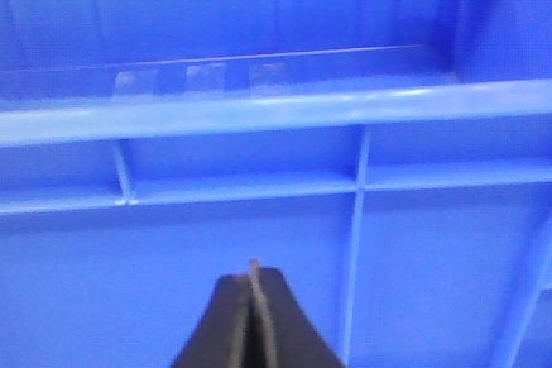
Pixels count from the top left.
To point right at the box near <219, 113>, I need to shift 0.7 cm to the left and 2.3 cm up.
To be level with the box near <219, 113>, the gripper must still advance 5.7 cm.
